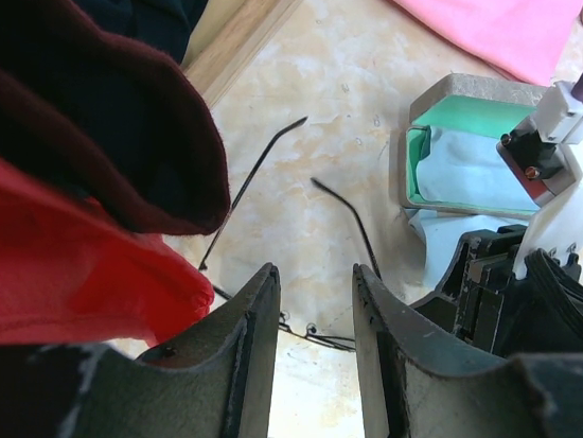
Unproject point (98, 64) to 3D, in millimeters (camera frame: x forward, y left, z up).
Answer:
(92, 42, 34)

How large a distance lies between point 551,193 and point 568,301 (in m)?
0.05

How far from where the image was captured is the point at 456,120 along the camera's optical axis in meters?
0.31

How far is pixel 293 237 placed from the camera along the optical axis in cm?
31.8

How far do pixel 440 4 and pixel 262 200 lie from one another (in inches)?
9.20

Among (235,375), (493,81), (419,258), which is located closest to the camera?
(235,375)

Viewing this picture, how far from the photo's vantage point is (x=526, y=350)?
0.17m

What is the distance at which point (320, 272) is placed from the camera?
317 mm

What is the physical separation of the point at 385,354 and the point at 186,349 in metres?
0.04

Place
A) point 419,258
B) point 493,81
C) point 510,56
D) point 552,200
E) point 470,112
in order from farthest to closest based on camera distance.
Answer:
point 510,56 → point 419,258 → point 470,112 → point 493,81 → point 552,200

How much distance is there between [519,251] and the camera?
0.18 metres

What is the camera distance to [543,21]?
36.0cm

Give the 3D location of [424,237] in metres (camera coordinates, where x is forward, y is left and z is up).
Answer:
(0.309, -0.101, -0.014)

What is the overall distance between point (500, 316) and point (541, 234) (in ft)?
0.13

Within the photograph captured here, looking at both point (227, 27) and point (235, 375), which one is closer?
point (235, 375)

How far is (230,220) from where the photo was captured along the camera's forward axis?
1.025ft

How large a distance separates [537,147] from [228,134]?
219 millimetres

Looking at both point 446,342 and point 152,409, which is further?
point 446,342

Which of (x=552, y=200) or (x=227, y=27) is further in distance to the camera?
(x=227, y=27)

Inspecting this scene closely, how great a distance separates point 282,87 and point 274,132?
39mm

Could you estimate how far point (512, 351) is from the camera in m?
0.18

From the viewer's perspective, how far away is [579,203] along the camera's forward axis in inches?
6.62

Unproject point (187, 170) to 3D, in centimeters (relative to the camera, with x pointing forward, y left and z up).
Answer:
(12.5, 3.1, 1.5)
